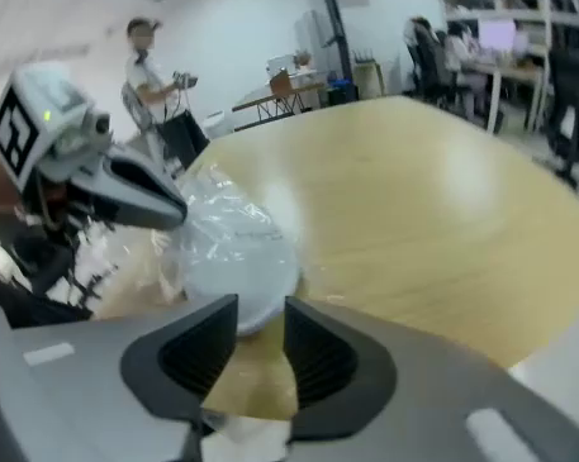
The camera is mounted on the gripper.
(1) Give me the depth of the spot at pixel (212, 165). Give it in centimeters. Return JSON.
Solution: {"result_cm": 38.4}
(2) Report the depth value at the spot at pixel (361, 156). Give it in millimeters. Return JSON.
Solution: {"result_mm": 268}
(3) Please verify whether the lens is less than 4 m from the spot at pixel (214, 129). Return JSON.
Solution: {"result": true}
